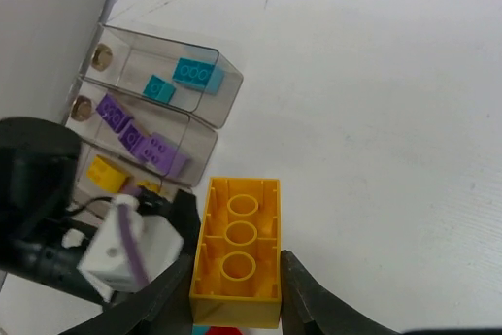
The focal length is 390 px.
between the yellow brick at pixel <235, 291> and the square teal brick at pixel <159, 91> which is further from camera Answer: The square teal brick.
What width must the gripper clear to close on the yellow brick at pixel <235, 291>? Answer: 3.1 centimetres.
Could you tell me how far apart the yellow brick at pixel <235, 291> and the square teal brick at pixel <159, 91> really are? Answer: 44.1 centimetres.
